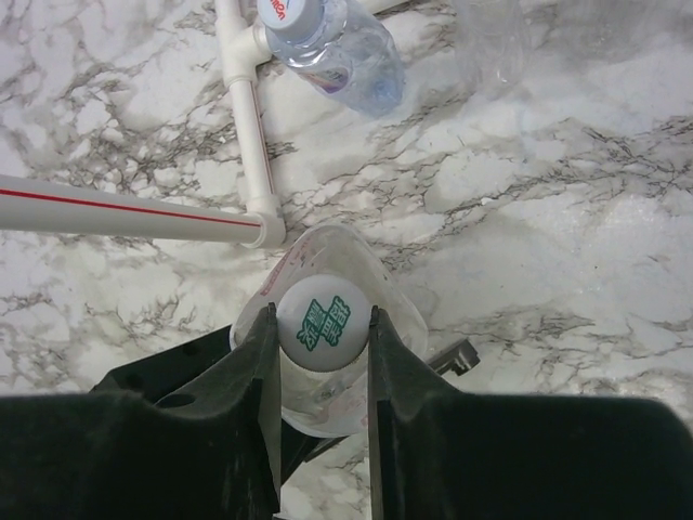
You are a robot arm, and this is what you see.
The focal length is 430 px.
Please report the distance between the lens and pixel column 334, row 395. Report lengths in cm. 17.1
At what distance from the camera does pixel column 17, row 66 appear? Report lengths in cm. 57.3
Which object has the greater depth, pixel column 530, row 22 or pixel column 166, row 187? pixel column 166, row 187
